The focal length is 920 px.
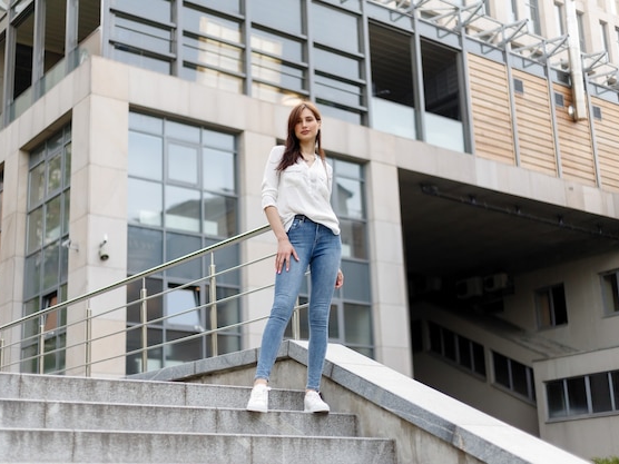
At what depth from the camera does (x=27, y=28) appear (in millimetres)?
22371

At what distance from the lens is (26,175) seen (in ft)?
67.9

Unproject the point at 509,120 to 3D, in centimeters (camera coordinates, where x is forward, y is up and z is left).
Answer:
(2521, 305, -547)

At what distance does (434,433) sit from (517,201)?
21.3 meters

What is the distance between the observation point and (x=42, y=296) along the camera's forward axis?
19152mm

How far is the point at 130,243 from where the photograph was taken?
59.3 ft

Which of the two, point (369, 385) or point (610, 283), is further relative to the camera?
point (610, 283)

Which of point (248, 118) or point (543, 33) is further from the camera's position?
point (543, 33)

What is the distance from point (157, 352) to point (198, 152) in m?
4.46

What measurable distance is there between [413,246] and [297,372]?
25004mm

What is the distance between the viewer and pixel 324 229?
5716 millimetres

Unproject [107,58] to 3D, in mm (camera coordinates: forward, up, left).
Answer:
(18483, 3504, 4076)

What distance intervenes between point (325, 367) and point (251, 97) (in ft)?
47.6

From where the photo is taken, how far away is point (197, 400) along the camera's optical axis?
6.08 metres

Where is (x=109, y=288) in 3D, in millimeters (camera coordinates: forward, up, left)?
(9655, -598, 2106)

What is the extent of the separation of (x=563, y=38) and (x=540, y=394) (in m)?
10.8

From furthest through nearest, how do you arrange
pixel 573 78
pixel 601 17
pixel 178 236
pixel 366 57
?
pixel 601 17, pixel 573 78, pixel 366 57, pixel 178 236

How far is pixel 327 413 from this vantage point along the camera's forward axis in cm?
586

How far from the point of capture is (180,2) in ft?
64.2

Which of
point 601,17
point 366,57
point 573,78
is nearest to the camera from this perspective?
point 366,57

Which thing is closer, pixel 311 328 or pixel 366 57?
pixel 311 328

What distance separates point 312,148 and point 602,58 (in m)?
26.1

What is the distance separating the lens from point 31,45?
880 inches
